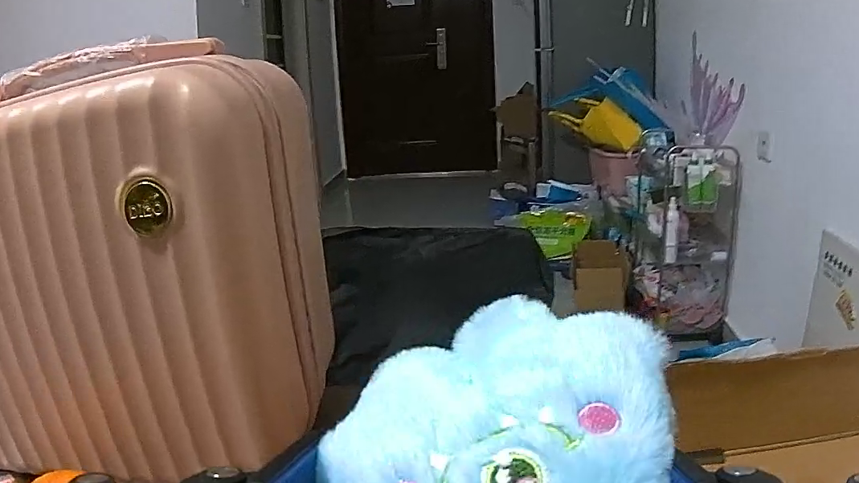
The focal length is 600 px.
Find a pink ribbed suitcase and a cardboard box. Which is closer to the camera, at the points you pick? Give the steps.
Pink ribbed suitcase: pixel (100, 268), depth ~ 24.5 cm
Cardboard box: pixel (600, 268), depth ~ 200.6 cm
Comparison: 24.5 < 200.6
Closer to the camera: pink ribbed suitcase
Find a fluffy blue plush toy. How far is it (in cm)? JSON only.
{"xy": [502, 467], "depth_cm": 11.5}
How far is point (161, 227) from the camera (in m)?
0.24
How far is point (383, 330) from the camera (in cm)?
115.3
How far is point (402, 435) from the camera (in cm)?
12.7
